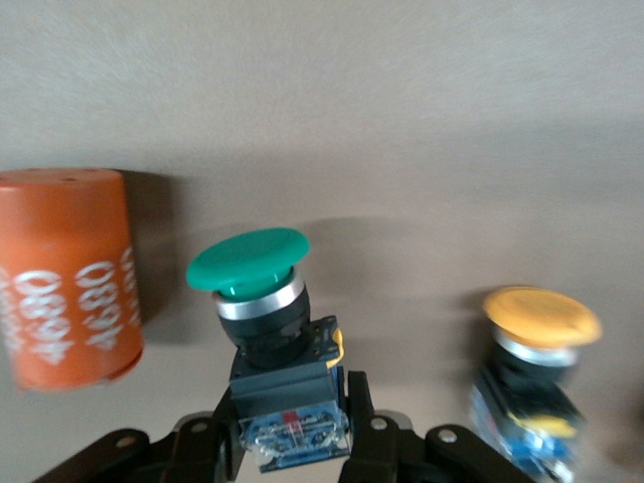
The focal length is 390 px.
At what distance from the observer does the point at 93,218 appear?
0.135 meters

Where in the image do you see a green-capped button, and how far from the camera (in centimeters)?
(264, 333), 11.9 centimeters

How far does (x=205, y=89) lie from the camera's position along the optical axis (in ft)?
0.486

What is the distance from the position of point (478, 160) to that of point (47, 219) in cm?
15.6

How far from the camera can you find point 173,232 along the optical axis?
168 millimetres

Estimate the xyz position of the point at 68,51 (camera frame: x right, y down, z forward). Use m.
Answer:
(-0.096, -0.073, 0.146)

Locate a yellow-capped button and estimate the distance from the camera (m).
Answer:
(533, 373), 0.151 m

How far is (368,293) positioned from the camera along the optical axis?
0.173 metres

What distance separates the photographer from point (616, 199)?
156mm

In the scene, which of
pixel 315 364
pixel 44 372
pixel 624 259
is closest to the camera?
pixel 315 364

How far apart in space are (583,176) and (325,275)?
0.366 ft

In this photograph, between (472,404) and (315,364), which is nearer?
(315,364)

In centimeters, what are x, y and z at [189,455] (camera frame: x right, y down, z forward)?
(-3.5, 5.3, 9.9)

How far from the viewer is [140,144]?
0.156 m

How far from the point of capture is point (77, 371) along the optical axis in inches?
5.69

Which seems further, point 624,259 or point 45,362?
point 624,259

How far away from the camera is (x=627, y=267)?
0.166 metres

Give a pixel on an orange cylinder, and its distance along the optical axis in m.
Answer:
(65,277), 0.134 m

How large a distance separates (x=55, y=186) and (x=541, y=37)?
175 mm
